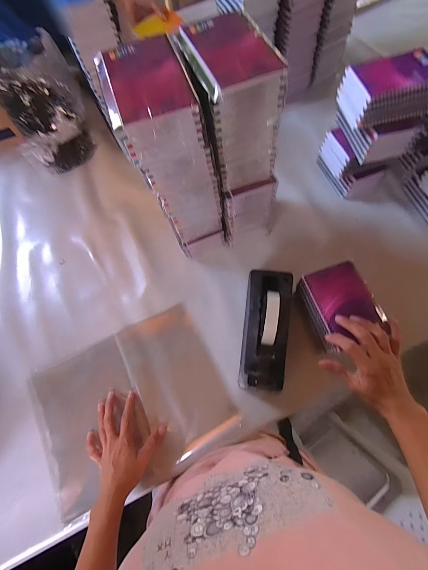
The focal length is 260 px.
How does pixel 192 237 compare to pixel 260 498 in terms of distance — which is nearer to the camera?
pixel 260 498

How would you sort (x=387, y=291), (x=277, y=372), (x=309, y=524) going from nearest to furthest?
(x=309, y=524) < (x=277, y=372) < (x=387, y=291)

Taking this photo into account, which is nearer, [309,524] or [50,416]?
[309,524]

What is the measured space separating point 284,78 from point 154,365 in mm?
486

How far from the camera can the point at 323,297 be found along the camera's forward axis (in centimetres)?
41.1

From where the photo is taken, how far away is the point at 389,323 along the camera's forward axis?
39.4 centimetres

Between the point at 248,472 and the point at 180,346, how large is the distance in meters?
0.27

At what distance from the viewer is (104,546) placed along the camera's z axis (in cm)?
34.7

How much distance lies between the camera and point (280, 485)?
0.771 feet

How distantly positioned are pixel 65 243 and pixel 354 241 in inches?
25.81

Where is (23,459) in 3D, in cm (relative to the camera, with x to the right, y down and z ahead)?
(-33.7, 30.9, 45.9)

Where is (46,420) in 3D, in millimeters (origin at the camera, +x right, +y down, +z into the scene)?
(-304, 245, 469)

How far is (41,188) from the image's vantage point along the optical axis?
25.63 inches

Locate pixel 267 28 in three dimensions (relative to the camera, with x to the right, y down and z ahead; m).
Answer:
(0.115, -0.551, 0.554)

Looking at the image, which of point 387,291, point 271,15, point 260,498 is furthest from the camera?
point 387,291

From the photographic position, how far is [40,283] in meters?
0.57

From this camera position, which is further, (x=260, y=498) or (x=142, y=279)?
(x=142, y=279)

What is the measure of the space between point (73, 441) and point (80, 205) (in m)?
0.51

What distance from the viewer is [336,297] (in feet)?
1.33

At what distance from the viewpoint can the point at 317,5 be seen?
55.1 centimetres

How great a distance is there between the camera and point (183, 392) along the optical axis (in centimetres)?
49.0

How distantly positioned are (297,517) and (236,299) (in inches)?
14.19

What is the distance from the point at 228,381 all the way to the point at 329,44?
83.2 cm
